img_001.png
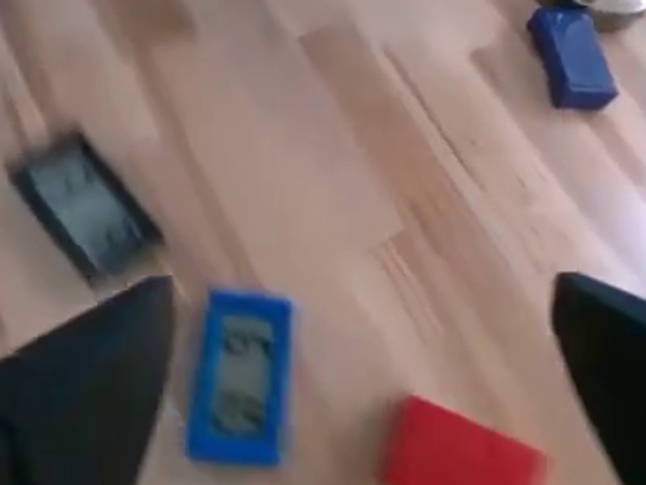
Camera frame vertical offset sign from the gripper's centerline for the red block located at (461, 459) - Down
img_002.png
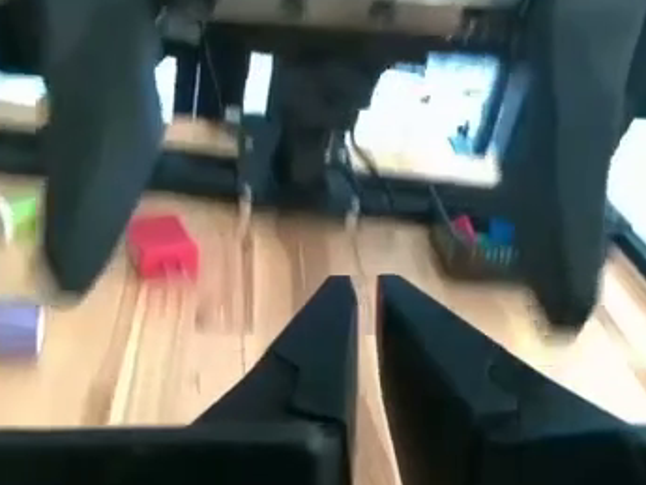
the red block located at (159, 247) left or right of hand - Left
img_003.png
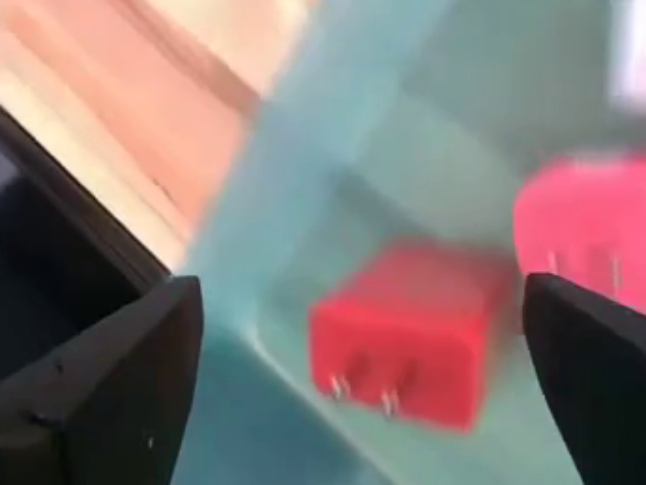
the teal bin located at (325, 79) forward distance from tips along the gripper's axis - 11.6 cm
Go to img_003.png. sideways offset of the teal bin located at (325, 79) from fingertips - Left by 0.9 cm
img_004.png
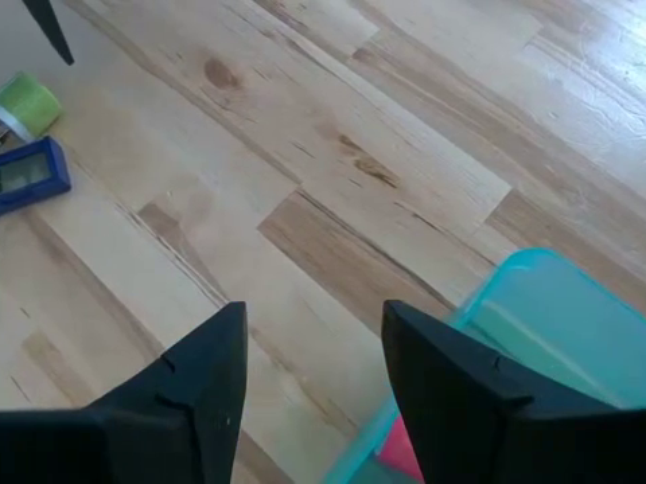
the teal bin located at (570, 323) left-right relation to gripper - Right
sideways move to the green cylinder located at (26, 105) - Left by 17.8 cm
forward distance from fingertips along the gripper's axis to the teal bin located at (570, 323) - 12.2 cm
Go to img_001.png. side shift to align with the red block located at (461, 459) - Right by 4.3 cm
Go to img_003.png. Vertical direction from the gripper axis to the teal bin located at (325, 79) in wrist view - Up
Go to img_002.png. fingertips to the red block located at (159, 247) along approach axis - 33.8 cm
